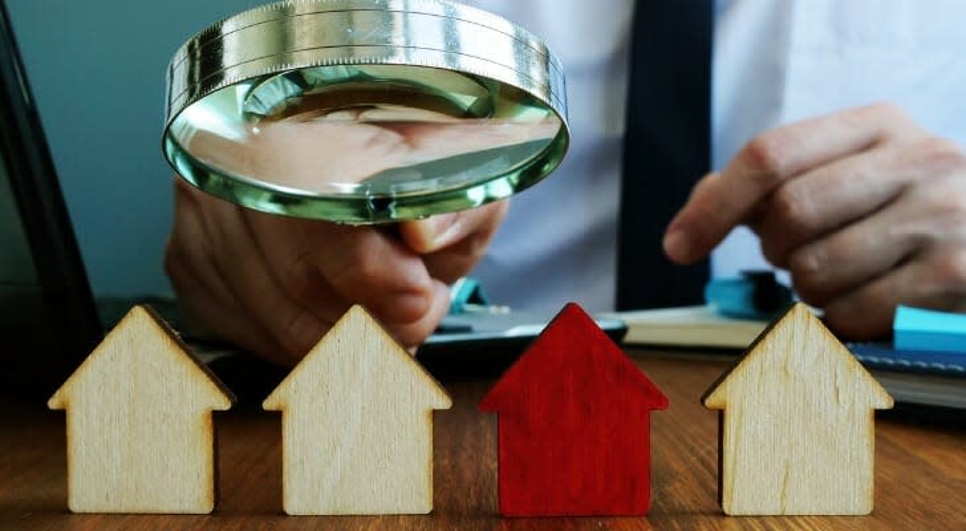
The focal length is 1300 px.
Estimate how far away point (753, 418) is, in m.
0.256
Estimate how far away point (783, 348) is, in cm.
25.6
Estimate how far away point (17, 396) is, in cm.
34.6
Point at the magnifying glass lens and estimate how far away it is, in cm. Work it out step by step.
Position in the image: (365, 129)
Edge pixels: (171, 132), (559, 129)
Apparent size = sqrt((559 - 171)^2 + (132 - 129)^2) = 388 px
Actual size: about 8.0 cm
Distance from the camera = focal length * actual size / apparent size = 1300 * 8.0 / 388 = 26.8 cm
